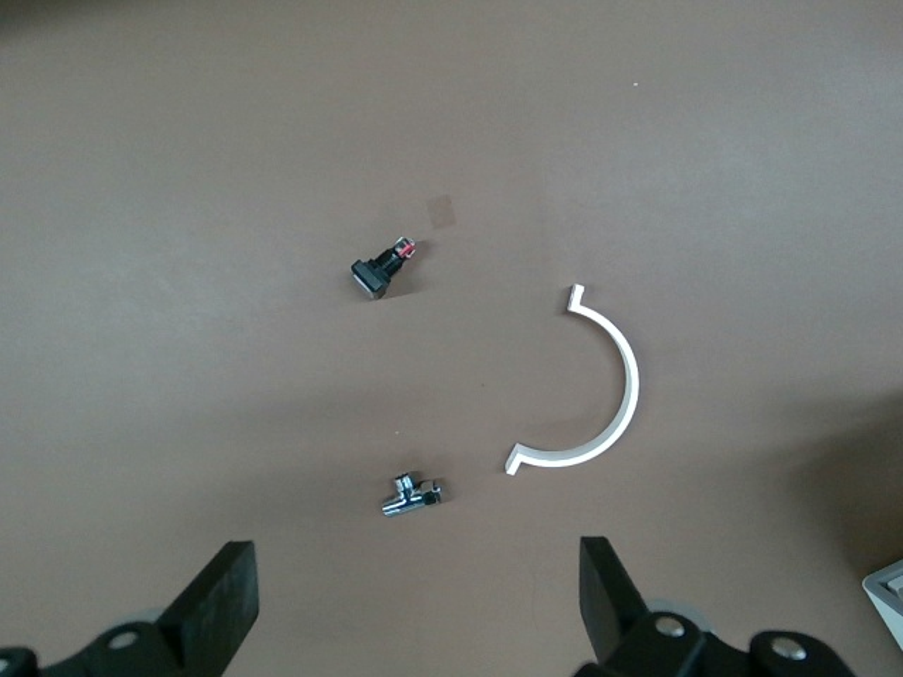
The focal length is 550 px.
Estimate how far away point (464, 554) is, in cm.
56.0
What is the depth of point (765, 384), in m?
0.520
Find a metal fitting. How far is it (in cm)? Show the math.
Pixel: (412, 497)
Endpoints: (388, 498), (438, 483)
Apparent size = √((438 − 388)² + (498 − 483)²) = 52 px
Physical size ≈ 5.5 cm
Depth = focal length × physical size / apparent size = 550 × 5.5 / 52 = 58.2 cm
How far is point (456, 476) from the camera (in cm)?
55.3
